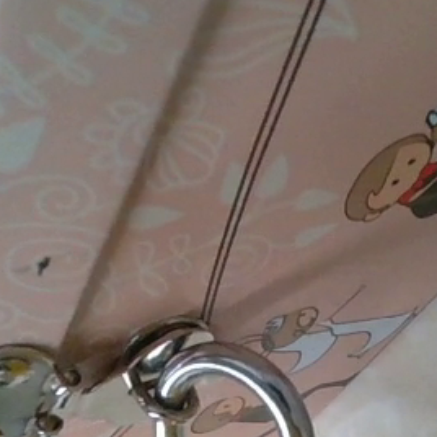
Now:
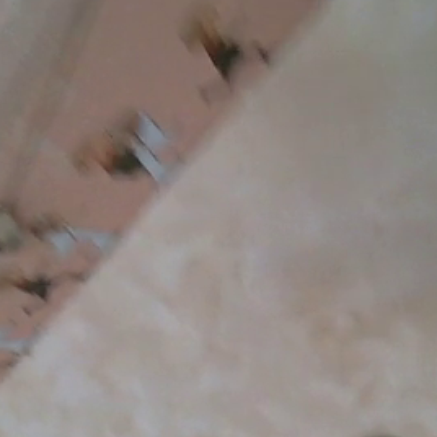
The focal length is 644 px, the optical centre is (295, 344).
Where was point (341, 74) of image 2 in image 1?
out of view
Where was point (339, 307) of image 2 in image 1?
out of view
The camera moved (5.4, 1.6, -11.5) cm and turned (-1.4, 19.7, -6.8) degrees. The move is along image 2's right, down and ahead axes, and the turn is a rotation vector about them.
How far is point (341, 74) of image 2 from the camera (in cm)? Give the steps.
Match in image 1: out of view, so can't triangulate
Depth by eye ≈ 18.7 cm
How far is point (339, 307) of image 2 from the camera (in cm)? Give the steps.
Match in image 1: out of view, so can't triangulate
Depth by eye ≈ 18.9 cm
